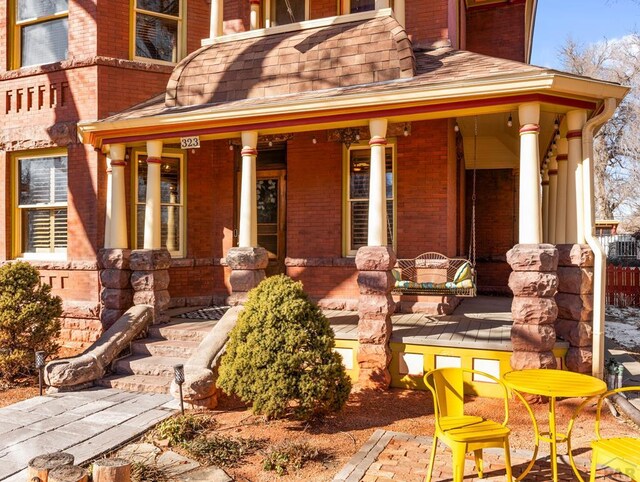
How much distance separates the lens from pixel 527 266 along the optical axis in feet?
19.2

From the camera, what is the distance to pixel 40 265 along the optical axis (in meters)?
9.20

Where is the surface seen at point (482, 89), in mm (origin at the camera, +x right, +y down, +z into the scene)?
(2051, -1912, 6027)

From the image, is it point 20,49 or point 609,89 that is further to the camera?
point 20,49

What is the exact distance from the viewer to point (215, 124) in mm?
7535

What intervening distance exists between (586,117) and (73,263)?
8820 millimetres

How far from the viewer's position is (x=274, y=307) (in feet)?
17.3

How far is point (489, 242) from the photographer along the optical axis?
12.4 metres

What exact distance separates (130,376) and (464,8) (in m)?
10.9

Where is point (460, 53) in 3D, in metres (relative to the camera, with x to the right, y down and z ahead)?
(2.30, -3.07, 7.83)

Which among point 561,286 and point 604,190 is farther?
point 604,190

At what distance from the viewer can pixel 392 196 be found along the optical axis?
8.62m

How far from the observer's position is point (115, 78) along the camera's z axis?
29.8 ft

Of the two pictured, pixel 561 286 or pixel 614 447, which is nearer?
pixel 614 447

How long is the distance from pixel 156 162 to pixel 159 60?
3.01 m

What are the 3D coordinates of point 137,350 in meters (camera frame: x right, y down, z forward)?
(-2.76, 1.66, 7.23)

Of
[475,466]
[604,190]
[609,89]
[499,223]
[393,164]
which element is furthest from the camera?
[604,190]

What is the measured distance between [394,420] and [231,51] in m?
6.74

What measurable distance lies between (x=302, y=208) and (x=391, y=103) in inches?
126

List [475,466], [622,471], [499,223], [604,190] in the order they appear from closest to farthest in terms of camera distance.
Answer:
[622,471], [475,466], [499,223], [604,190]

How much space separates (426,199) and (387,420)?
4155 mm

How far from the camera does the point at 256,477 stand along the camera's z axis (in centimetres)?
407

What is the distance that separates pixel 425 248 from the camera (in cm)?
828
